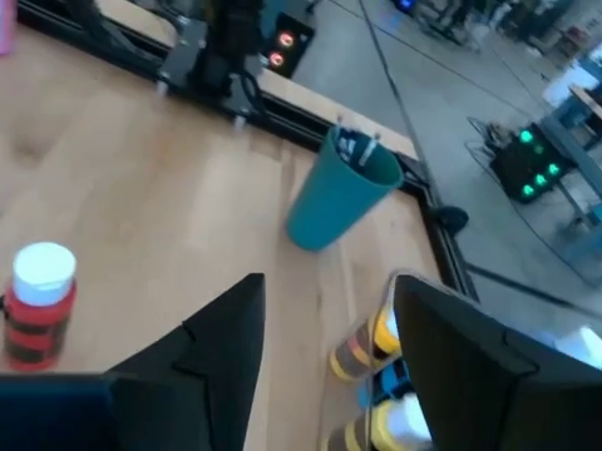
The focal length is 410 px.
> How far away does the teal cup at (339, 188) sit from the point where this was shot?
15.2 inches or so.
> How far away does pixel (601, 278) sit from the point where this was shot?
121.4 inches or so.
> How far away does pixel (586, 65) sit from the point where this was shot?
138.9 inches or so.
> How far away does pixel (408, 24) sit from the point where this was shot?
210.2 inches or so.
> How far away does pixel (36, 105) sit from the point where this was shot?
15.8 inches or so.
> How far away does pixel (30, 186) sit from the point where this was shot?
13.5 inches or so.
